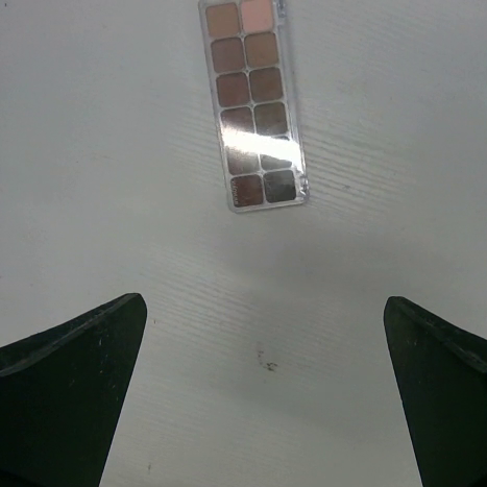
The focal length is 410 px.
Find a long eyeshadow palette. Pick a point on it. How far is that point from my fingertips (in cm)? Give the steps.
Where the fingertips would meet: at (264, 303), depth: about 14.9 cm
Long eyeshadow palette: at (249, 70), depth: about 25.0 cm
Forward = object depth - fingertip depth = 25.0 - 14.9 = 10.1 cm
Right of the fingertips: about -1.3 cm
Down from the fingertips: about -13.2 cm
Total distance = sqrt(forward^2 + right^2 + down^2) = sqrt(10.1^2 + (-1.3)^2 + (-13.2)^2) = 16.7 cm
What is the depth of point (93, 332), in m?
0.109
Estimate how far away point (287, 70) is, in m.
0.250
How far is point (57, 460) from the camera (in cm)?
9.3
